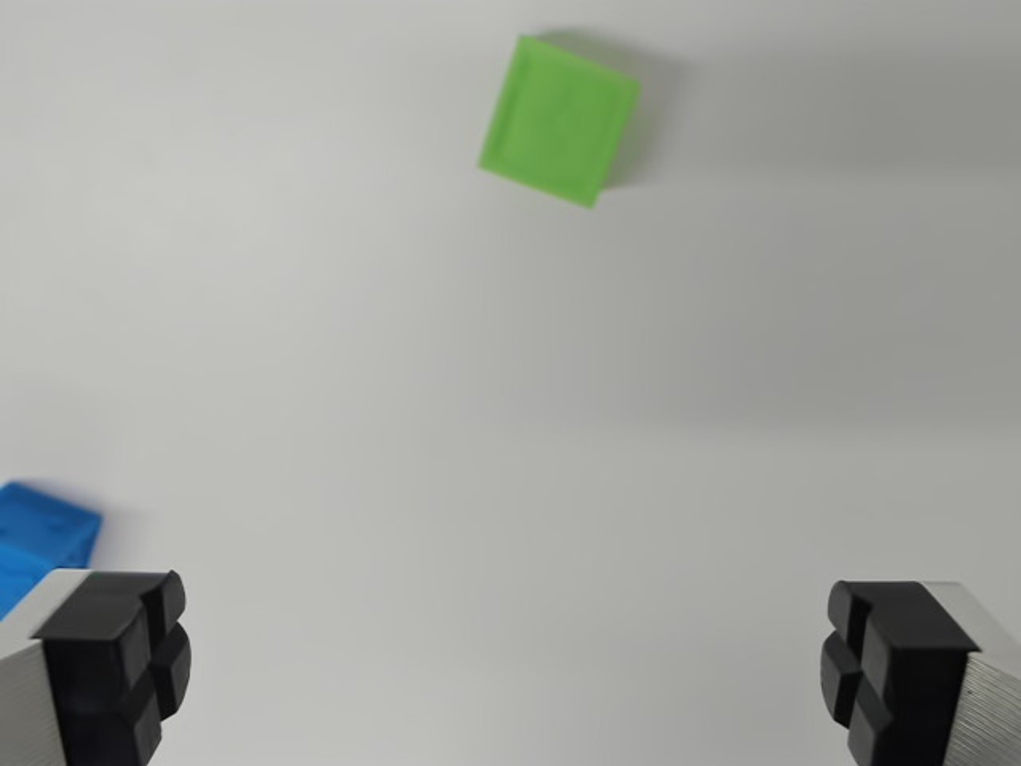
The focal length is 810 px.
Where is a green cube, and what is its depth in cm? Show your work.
Position in the image: (565, 107)
Opposite edges: (534, 187), (582, 57)
Apparent size = sqrt((582 - 534)**2 + (187 - 57)**2) = 139 px
Real size ~ 5.5 cm
Depth = focal length * real size / apparent size = 810 * 5.5 / 139 = 32.1 cm
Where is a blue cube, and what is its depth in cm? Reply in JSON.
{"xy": [48, 533], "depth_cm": 42.7}
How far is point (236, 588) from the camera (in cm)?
46.6
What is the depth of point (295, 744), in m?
0.50
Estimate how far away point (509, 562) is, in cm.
46.2
